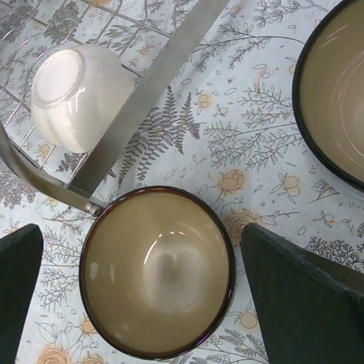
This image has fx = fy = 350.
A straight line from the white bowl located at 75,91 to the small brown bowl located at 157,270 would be 0.154 m long.
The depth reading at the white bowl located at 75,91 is 0.262 m.
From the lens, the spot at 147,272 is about 0.281 m away.
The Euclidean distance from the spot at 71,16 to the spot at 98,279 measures 0.334 m.
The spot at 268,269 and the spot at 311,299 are 0.031 m apart.
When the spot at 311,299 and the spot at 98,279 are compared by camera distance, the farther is the spot at 98,279.
